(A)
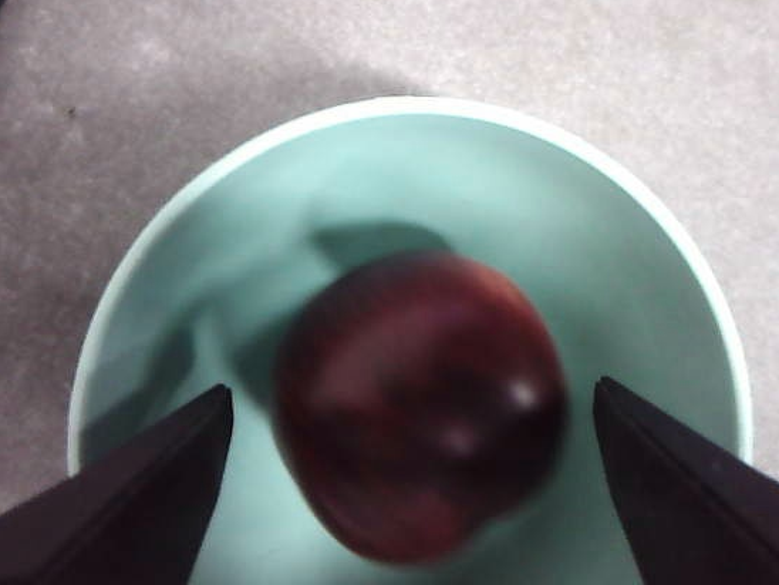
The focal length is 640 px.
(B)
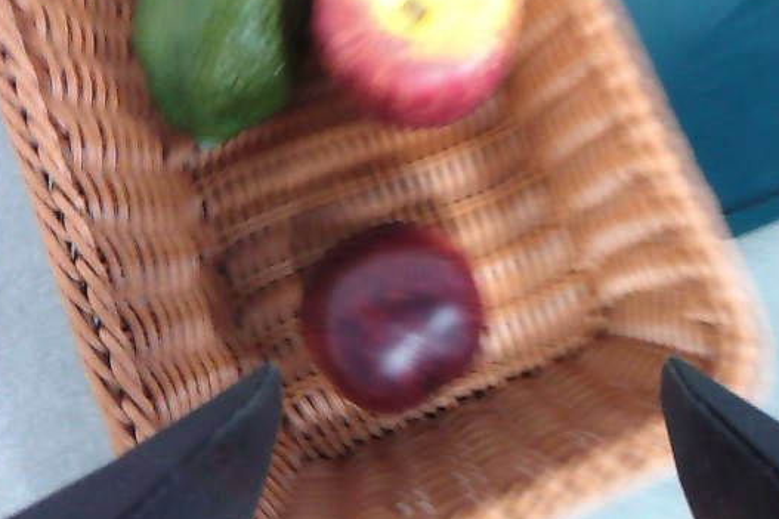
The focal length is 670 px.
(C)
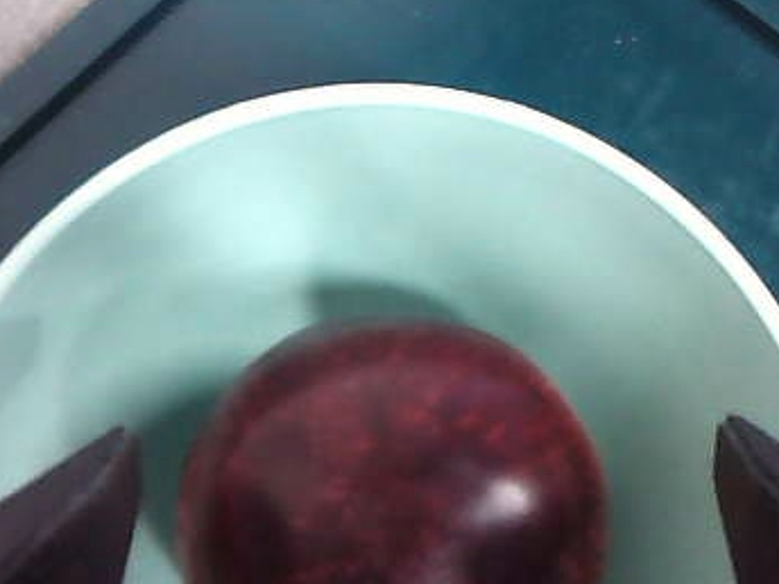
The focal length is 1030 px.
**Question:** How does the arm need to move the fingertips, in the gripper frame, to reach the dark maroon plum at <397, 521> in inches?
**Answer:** 0.2 inches left, then 0.4 inches down, then 0.1 inches forward

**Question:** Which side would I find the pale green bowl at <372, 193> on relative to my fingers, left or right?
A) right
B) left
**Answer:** B)

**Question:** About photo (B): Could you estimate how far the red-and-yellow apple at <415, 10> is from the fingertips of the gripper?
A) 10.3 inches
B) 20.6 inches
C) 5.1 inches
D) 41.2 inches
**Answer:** C)

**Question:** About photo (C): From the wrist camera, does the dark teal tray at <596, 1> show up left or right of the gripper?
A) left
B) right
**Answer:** B)

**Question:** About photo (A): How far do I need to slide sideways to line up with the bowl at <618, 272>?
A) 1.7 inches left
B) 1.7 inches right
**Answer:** B)

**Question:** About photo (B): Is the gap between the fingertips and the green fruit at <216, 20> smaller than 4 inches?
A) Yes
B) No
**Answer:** B)

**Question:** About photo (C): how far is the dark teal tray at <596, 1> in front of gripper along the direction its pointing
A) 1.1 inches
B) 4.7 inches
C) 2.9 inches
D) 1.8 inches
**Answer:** B)

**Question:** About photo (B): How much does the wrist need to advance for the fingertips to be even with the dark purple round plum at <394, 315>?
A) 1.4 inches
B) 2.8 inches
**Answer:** B)

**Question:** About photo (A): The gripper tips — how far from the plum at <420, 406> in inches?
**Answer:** 0.5 inches

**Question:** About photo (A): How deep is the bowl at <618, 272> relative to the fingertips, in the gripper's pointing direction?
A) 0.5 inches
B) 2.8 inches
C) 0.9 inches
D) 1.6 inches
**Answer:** C)

